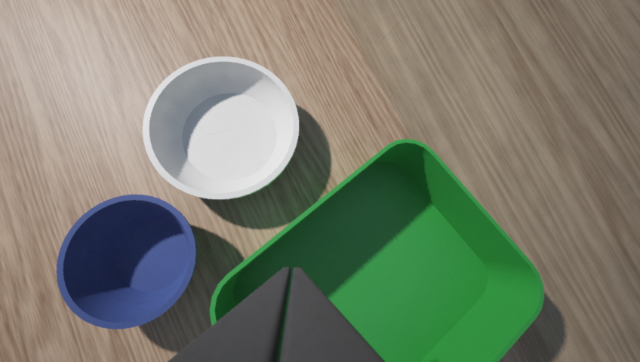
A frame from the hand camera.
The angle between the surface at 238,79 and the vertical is 39 degrees.
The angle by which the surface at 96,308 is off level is 74 degrees.
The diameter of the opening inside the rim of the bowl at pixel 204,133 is 3.9 in.
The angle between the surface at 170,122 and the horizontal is 48 degrees.
